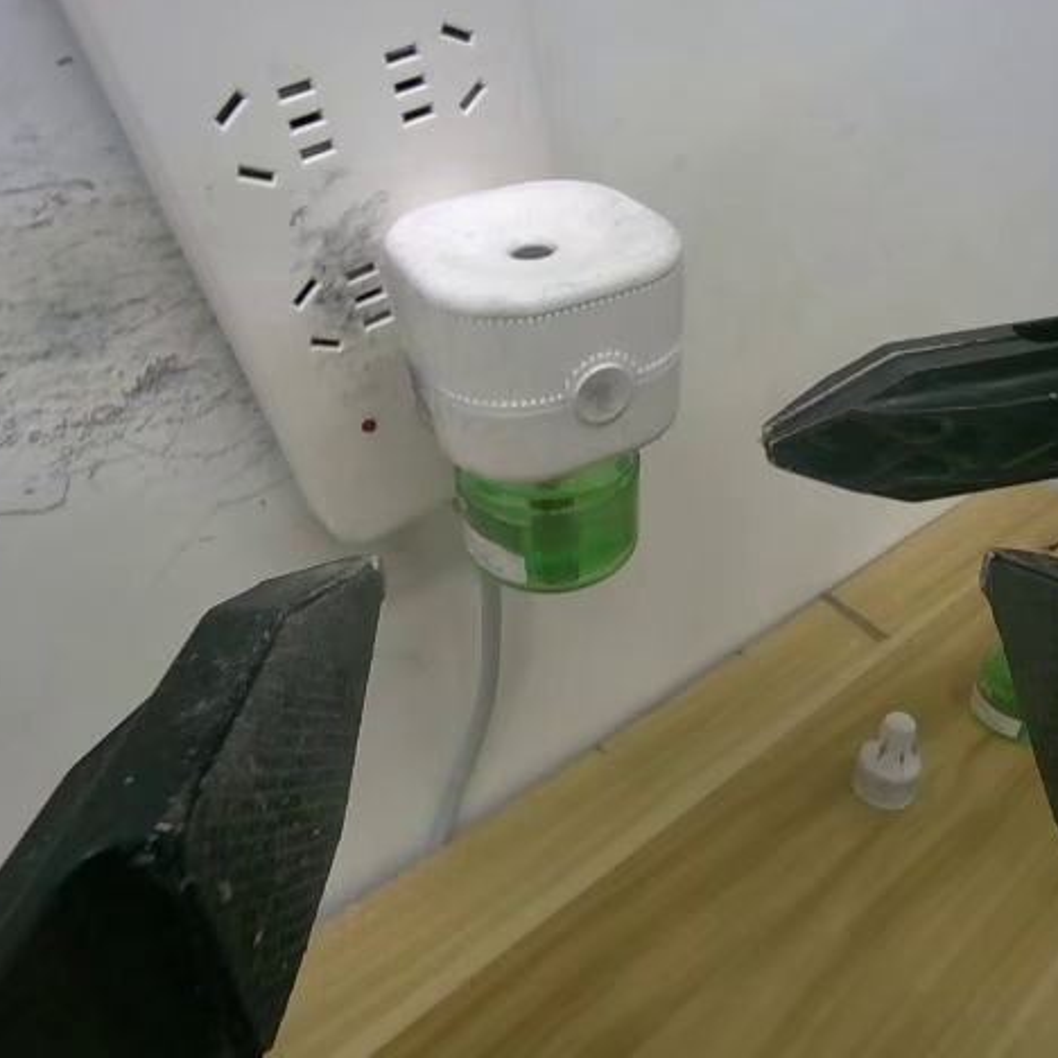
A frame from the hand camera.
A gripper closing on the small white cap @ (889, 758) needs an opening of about 26 mm.
